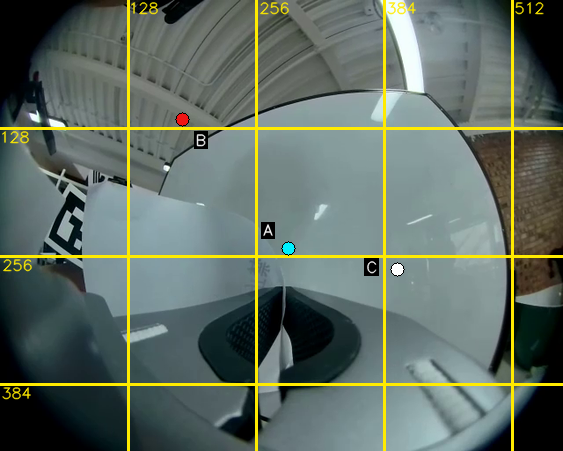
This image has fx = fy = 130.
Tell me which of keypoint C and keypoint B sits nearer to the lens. keypoint C
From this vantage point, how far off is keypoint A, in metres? 0.24
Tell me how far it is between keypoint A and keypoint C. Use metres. 0.19
